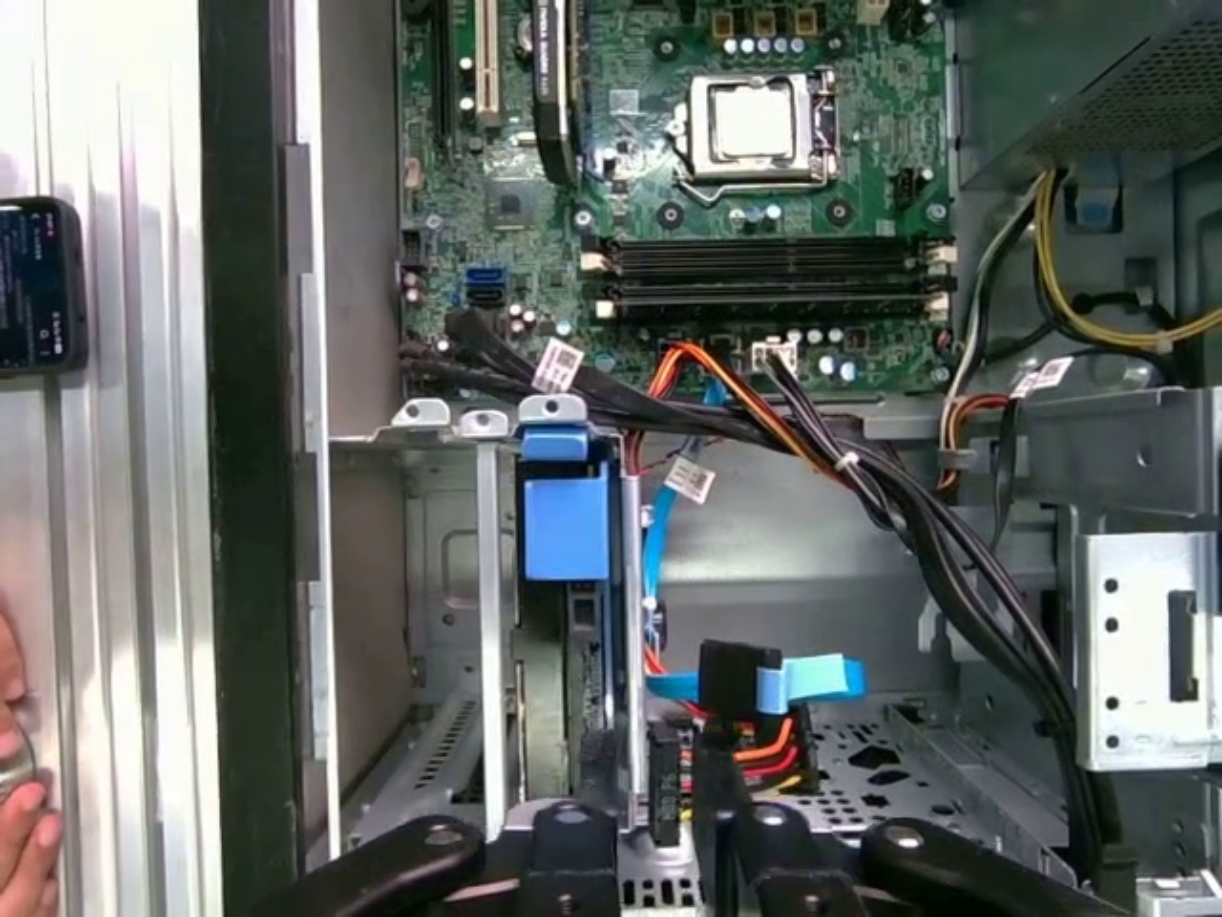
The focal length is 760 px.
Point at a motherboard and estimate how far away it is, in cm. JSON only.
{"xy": [638, 172], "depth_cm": 33.4}
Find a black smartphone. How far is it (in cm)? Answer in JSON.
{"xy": [44, 339], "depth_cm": 33.9}
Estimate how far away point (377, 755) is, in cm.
27.4
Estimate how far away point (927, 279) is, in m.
0.320
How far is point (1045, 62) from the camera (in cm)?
27.3
